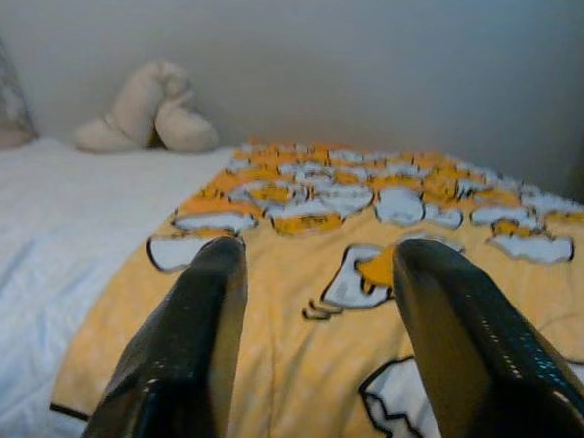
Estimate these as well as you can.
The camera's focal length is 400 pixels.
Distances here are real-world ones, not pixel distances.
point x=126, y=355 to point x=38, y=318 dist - 0.453 m
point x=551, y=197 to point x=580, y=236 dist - 0.280 m
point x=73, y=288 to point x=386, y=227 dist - 0.469 m
